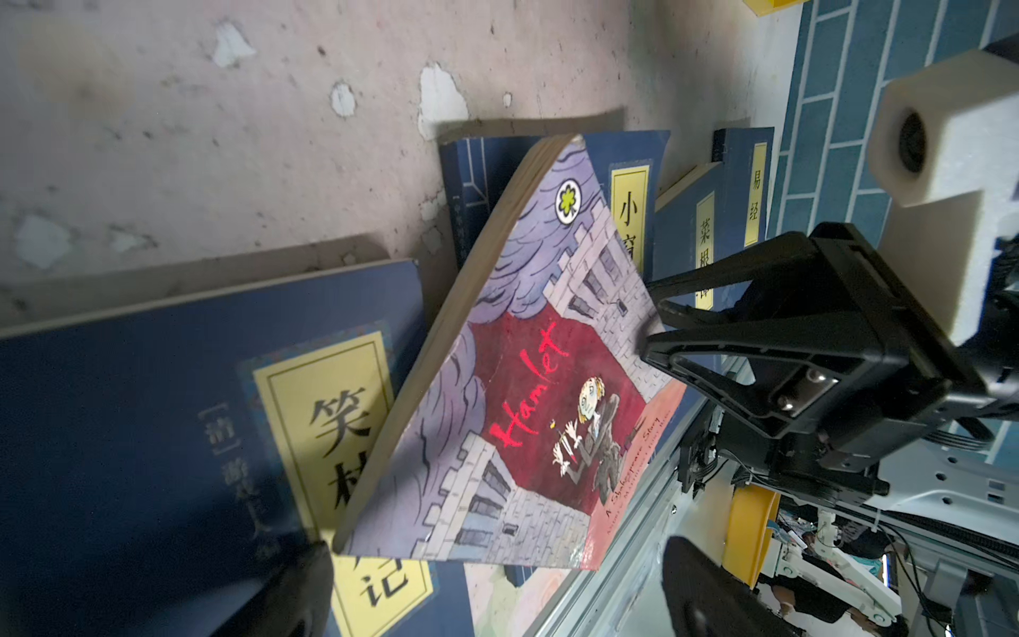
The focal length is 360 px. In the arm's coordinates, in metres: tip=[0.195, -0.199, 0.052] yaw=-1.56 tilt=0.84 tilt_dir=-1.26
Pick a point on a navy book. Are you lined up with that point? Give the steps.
Navy book: pixel (192, 416)
Where the gripper would land if lowered straight down: (443, 518)
Offset right in the picture: about -0.050 m
Offset up in the picture: about 0.044 m
Picture right, in the arm's axes = (cos(yaw), sin(yaw)) = (cos(-1.56), sin(-1.56)) = (0.011, -1.000)
Picture up, in the arm's axes = (-sin(yaw), cos(yaw)) = (1.000, 0.011)
Move = offset right * picture right + offset up * picture up = -0.050 * (0.011, -1.000) + 0.044 * (1.000, 0.011) = (0.043, 0.050) m
Goal = tip + move = (0.195, -0.199) + (0.043, 0.050) = (0.238, -0.149) m
Length of the move = sqrt(0.043^2 + 0.050^2) = 0.066 m
Lined up (within 0.02 m)? 0.066 >= 0.02, so no
